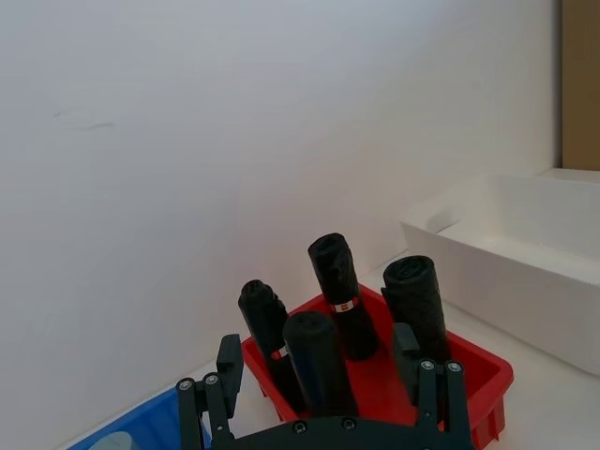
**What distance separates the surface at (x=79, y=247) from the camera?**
428 millimeters.

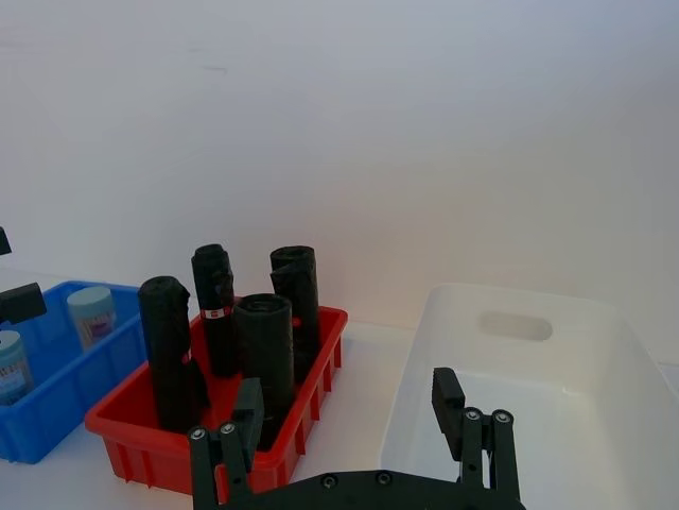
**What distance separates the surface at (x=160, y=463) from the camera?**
348 millimeters.

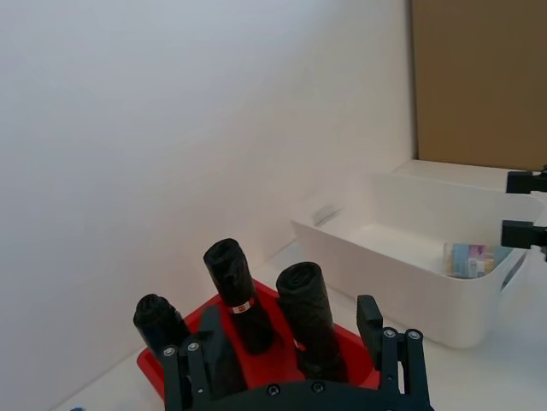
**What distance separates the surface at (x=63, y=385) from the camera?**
439 millimeters.

